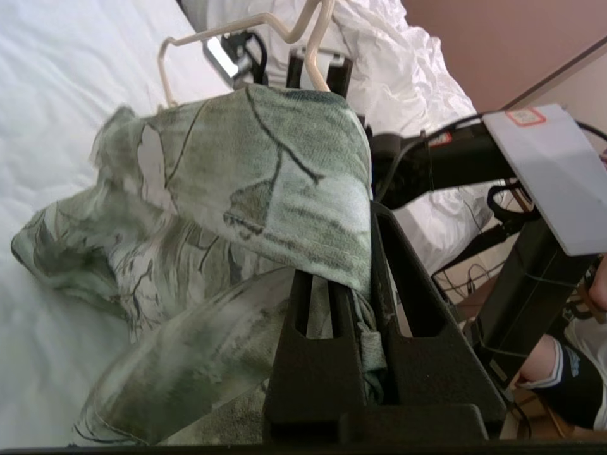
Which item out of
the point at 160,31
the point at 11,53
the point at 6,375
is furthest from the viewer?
the point at 160,31

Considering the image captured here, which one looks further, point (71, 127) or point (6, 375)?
point (71, 127)

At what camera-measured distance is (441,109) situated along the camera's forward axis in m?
1.340

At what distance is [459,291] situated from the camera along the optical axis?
2104mm

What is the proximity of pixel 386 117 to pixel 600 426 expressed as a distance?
1.215m

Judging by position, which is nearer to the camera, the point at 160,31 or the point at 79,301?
the point at 79,301

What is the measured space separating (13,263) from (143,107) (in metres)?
0.282

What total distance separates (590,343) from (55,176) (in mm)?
1497

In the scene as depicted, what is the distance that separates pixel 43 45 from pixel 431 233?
0.975 m

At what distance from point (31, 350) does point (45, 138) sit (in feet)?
0.805

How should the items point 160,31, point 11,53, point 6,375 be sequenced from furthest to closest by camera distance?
point 160,31
point 11,53
point 6,375

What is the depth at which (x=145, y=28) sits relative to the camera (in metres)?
0.664

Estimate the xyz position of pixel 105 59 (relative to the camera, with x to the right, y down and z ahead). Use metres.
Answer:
(-0.279, -0.238, 0.586)

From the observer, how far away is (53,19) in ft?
1.839

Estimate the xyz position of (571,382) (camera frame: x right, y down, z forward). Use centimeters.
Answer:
(82.2, 47.5, 121.5)

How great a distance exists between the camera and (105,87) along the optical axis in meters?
0.568

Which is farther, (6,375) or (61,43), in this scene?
(61,43)

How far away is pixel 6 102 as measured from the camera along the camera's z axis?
18.78 inches

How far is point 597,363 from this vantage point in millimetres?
1248

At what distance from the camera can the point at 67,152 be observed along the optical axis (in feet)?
1.645

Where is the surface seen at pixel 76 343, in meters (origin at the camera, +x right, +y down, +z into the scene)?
(-0.232, 0.119, 0.420)

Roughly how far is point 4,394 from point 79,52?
1.430 ft

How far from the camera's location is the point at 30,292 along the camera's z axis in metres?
0.416
